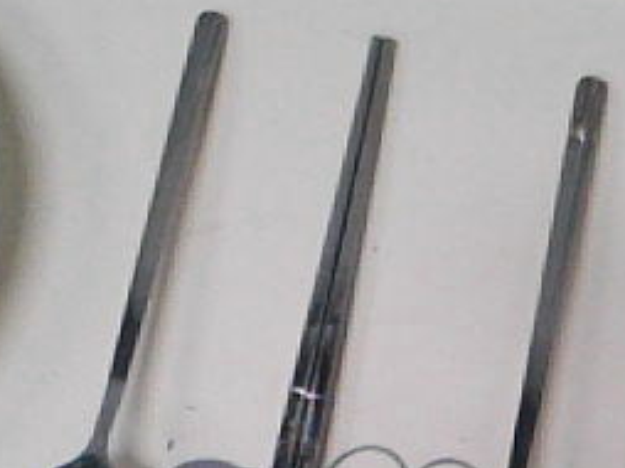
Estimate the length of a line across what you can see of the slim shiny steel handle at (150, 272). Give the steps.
Real size ≈ 13.5 cm
Endpoints: (104, 453), (216, 14)
Apparent size = √((216 − 104)² + (453 − 14)²) = 453 px
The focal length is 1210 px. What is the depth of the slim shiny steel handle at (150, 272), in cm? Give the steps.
Distance from the camera = focal length × real size ÷ apparent size = 1210 × 13.5 ÷ 453 = 36.1 cm
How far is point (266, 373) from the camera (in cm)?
34.3
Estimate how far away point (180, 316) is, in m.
0.348
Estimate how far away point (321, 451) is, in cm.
33.4
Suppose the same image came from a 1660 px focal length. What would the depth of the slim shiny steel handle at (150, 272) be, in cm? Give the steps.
Distance from the camera = focal length × real size ÷ apparent size = 1660 × 13.5 ÷ 453 = 49.5 cm
